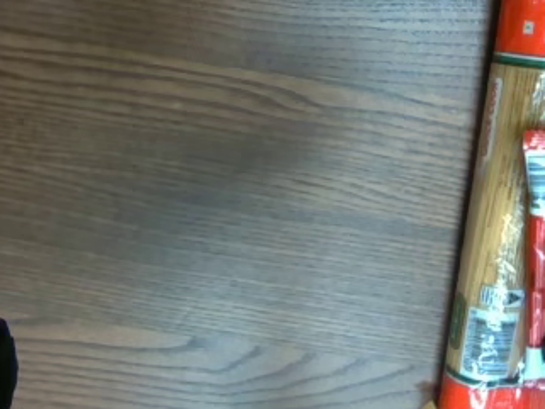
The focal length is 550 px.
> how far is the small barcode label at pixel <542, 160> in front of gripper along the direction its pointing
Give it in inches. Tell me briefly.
6.7 in more.
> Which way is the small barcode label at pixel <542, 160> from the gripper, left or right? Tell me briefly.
Right!
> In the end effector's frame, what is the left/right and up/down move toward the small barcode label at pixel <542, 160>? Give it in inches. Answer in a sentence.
It's 4.7 in to the right and 1.9 in down in the gripper's frame.
